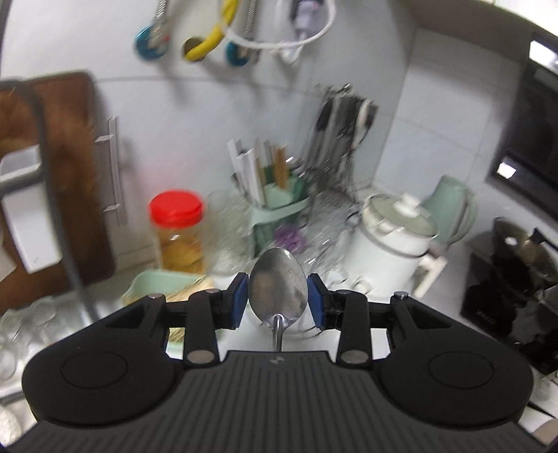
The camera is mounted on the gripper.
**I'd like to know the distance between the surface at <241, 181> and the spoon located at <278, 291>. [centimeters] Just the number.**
34.1

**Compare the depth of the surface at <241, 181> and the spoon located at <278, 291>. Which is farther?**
surface at <241, 181>

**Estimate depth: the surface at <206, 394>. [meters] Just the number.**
0.046

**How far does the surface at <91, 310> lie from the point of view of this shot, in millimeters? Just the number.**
235

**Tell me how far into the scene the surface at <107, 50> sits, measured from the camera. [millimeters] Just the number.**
239

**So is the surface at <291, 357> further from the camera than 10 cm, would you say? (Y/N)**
N.

